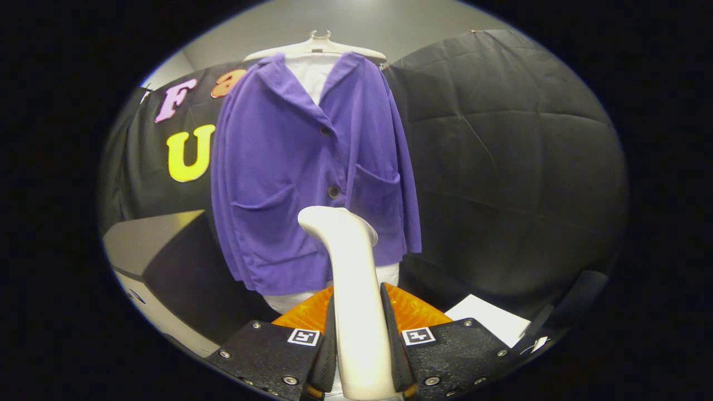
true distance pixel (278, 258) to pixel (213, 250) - 22.6 cm
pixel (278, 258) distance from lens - 29.1 cm
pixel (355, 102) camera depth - 29.0 cm
